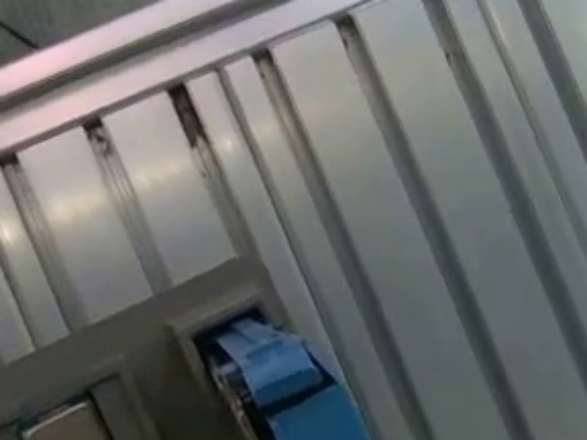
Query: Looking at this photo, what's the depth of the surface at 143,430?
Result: The depth is 0.325m.
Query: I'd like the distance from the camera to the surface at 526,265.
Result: Its depth is about 0.377m.
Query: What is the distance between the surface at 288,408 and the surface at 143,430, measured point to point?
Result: Straight line: 0.151m.
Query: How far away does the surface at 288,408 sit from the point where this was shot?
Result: Depth: 0.193m.
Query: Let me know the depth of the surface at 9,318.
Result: Estimated at 0.335m.
